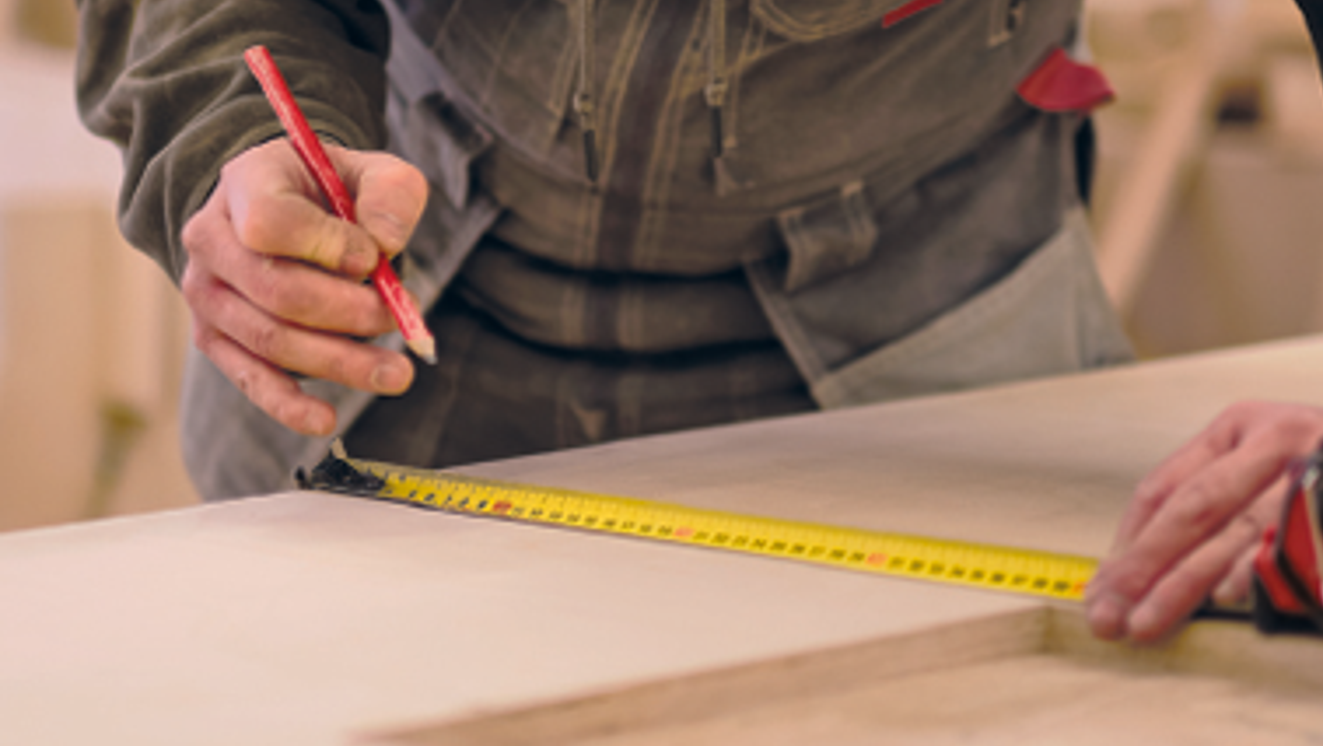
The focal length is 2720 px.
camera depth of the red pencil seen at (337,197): 114.2 centimeters.
